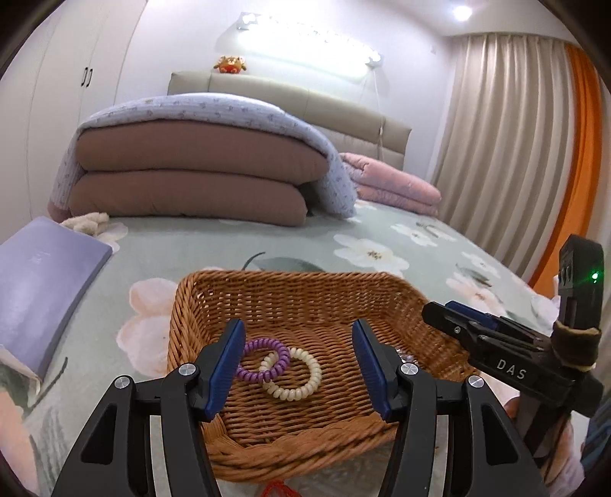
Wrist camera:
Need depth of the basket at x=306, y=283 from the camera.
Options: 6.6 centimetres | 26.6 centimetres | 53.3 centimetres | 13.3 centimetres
26.6 centimetres
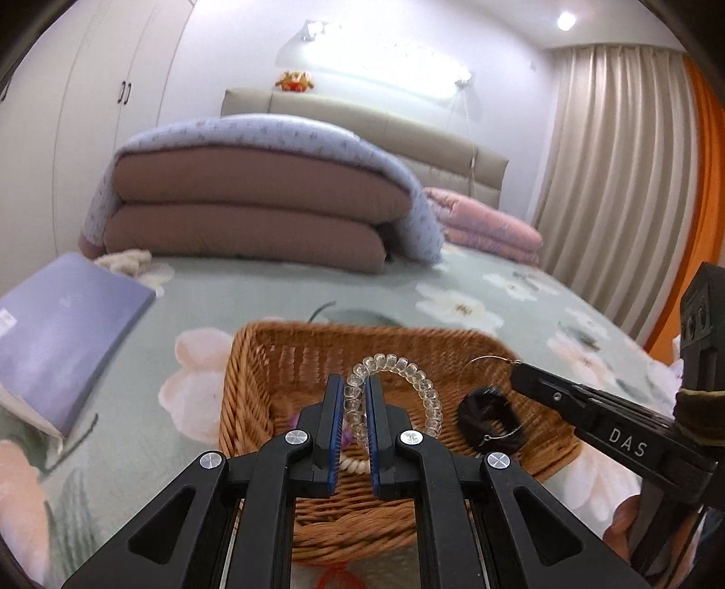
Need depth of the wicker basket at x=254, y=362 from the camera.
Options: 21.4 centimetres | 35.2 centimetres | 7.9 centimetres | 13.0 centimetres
21.4 centimetres
